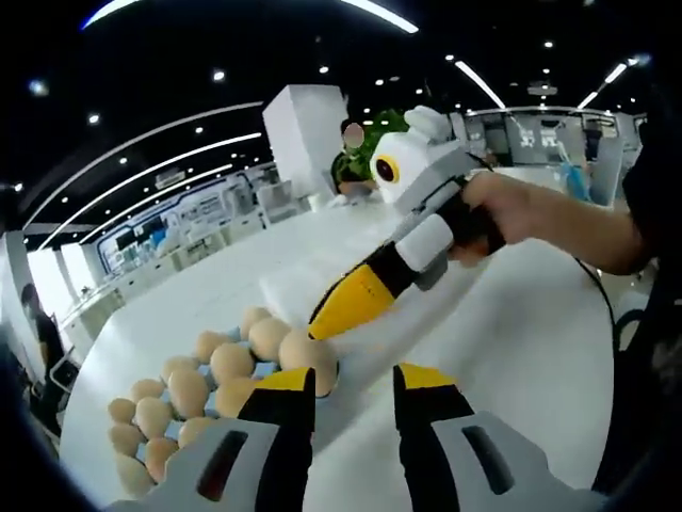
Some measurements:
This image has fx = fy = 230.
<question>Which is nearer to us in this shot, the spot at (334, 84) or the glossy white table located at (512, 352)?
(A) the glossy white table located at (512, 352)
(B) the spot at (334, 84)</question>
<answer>(A) the glossy white table located at (512, 352)</answer>
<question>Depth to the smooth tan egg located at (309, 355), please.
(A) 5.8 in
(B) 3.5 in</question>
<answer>(A) 5.8 in</answer>
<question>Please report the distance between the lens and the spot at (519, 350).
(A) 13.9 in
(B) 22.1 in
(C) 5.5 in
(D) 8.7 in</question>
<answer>(C) 5.5 in</answer>
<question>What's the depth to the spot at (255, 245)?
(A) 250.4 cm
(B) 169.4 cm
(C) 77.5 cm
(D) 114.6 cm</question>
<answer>(C) 77.5 cm</answer>
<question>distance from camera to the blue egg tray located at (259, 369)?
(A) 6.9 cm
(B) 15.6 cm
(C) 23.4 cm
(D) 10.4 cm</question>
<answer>(B) 15.6 cm</answer>
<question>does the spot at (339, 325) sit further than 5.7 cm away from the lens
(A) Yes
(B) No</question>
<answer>(A) Yes</answer>
